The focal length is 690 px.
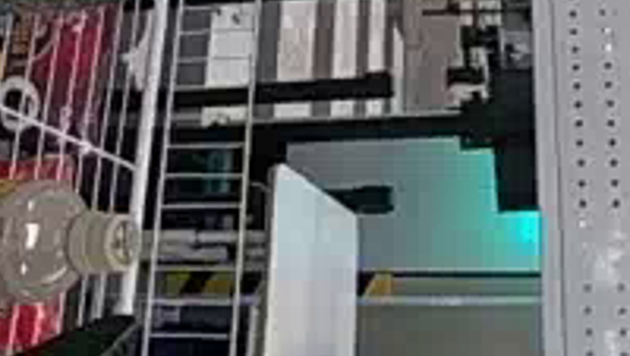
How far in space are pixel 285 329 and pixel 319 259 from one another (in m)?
0.232

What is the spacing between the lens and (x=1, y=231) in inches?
13.93

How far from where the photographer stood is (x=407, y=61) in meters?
6.800

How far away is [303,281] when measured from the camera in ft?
4.608

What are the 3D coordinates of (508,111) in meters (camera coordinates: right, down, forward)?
(0.424, -0.144, 1.449)

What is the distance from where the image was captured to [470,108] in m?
1.469

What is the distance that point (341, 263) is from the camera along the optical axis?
1.649m

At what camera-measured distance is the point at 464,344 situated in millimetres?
2058

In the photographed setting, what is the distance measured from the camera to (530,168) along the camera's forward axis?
4.836ft

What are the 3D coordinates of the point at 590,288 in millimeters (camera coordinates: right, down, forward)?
(206, 83, 492)

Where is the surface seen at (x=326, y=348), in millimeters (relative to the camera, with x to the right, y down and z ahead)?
(30, 375, 1536)

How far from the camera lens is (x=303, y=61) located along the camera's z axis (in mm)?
3872

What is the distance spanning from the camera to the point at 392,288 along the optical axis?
2166 millimetres
